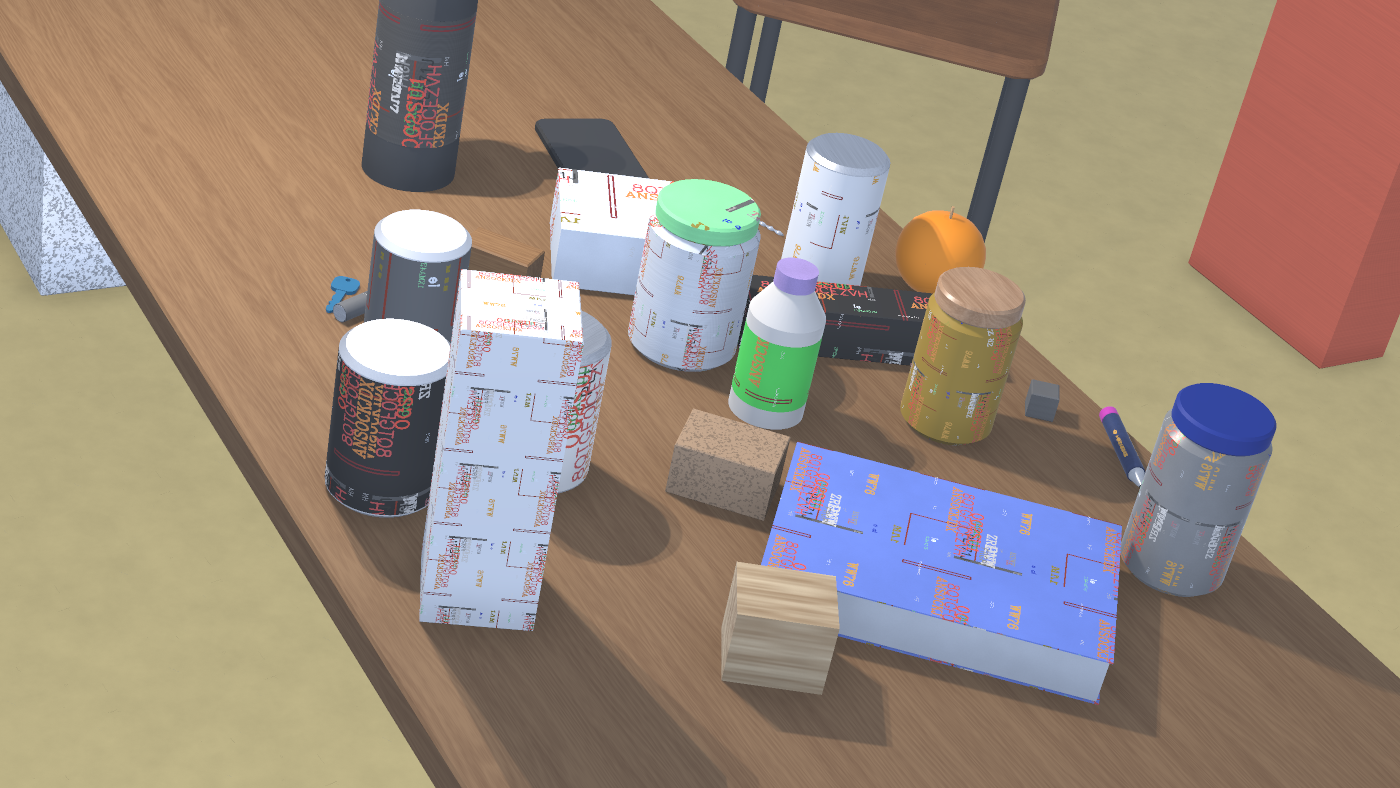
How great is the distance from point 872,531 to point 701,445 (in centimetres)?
13.1

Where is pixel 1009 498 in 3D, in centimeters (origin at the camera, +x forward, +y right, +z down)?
(155.4, 21.1, 7.1)

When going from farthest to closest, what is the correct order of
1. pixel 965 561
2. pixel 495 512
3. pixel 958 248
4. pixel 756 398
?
pixel 958 248 → pixel 756 398 → pixel 965 561 → pixel 495 512

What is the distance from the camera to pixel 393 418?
1423 millimetres

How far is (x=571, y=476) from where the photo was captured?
151.8 cm

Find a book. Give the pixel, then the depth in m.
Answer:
(954, 570), 1.473 m

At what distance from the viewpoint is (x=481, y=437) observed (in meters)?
1.317

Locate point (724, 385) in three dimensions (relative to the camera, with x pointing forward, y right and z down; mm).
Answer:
(1675, 18, -6)

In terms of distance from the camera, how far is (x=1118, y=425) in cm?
170.0

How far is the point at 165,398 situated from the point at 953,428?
4.819 feet

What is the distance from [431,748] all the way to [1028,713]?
375mm

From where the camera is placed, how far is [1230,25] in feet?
14.943

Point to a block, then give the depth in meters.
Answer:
(504, 255), 1.721 meters

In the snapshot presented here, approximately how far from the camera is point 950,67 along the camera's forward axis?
4134 millimetres

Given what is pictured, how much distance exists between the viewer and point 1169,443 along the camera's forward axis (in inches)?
59.33

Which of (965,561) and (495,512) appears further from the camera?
(965,561)

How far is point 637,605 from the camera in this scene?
144.0cm

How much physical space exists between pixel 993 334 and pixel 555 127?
51.5 cm
